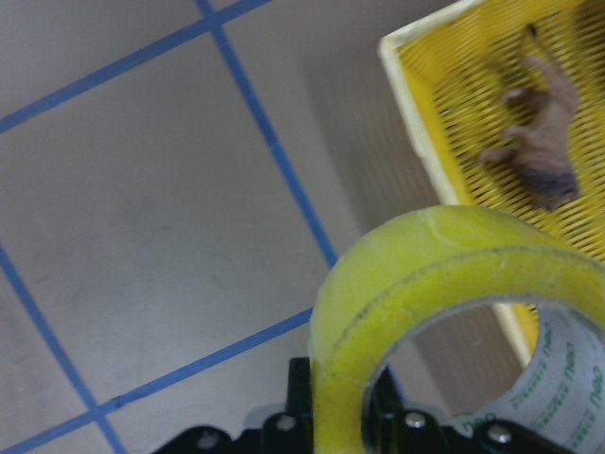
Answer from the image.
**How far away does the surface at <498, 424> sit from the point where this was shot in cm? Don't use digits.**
eleven centimetres

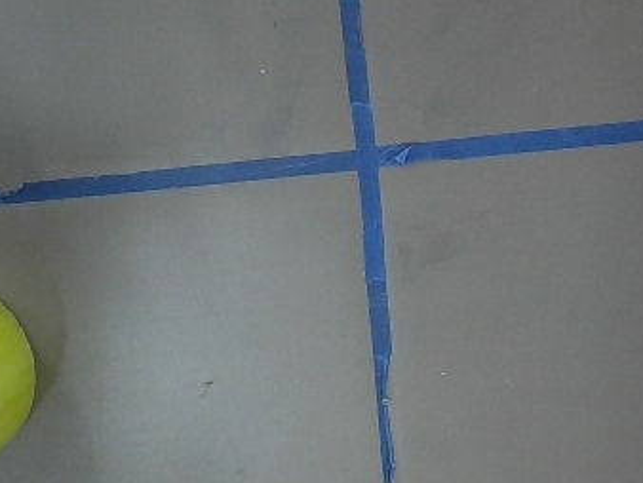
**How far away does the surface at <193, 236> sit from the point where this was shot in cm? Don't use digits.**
forty-five centimetres

